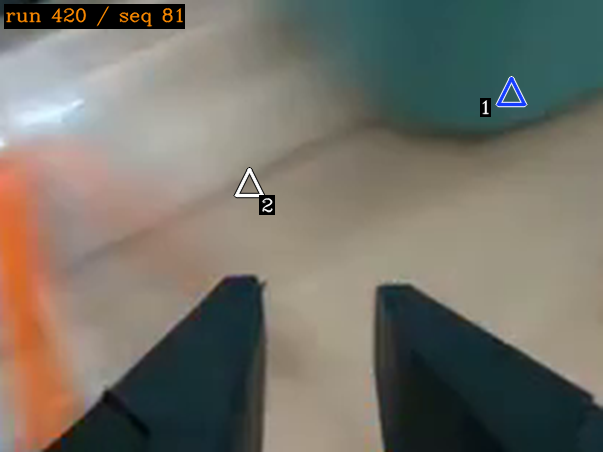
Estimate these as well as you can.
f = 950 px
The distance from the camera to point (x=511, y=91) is 34.5 cm.
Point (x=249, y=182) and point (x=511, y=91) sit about 10.0 cm from each other.
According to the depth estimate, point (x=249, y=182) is 34.2 cm from the camera.
